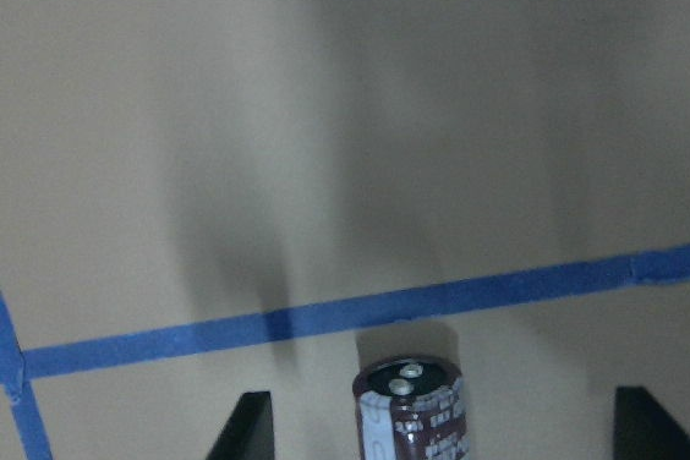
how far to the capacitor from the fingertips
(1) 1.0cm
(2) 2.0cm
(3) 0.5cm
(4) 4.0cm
2
